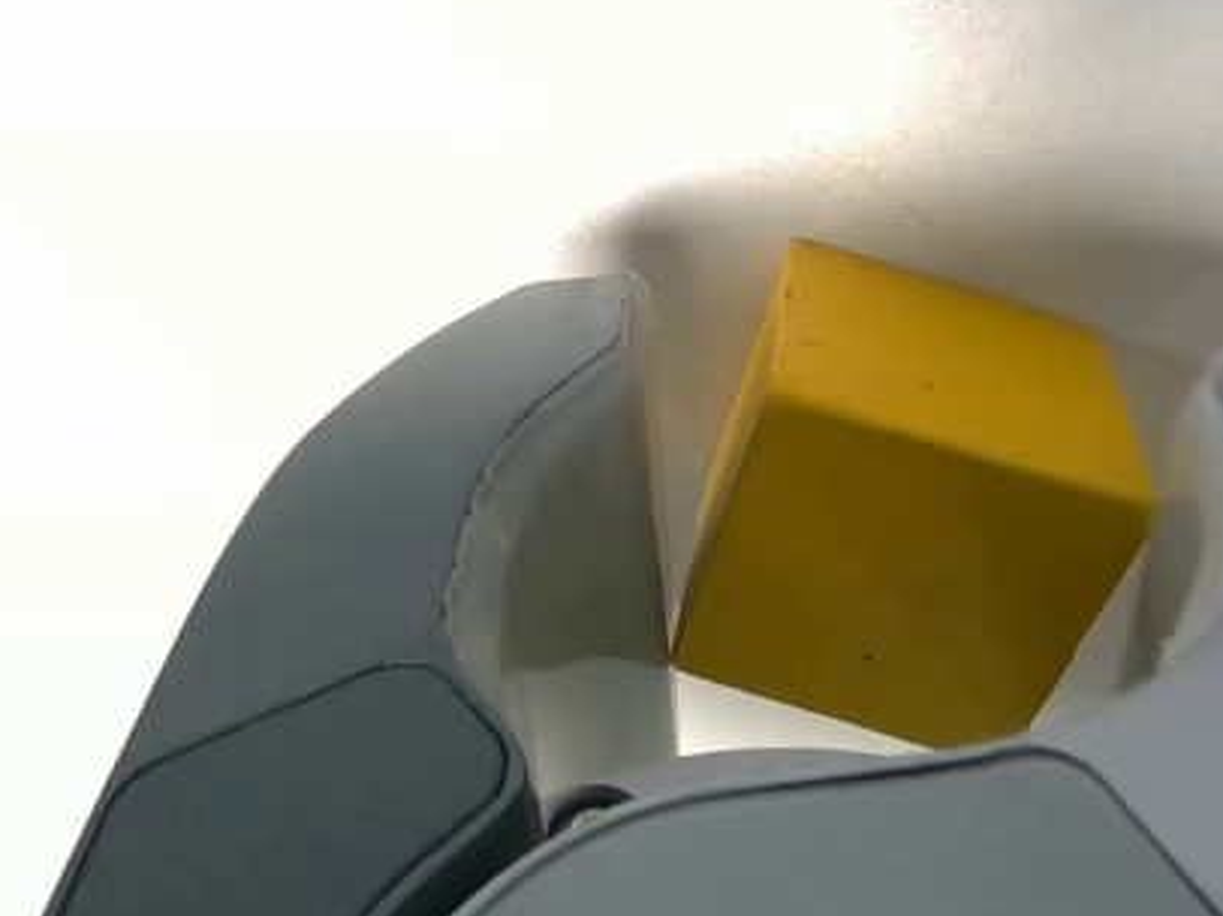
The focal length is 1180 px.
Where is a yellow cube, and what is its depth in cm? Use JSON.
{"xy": [926, 489], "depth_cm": 11.3}
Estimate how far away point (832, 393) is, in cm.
11.3
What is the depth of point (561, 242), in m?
0.152
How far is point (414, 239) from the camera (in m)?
0.156
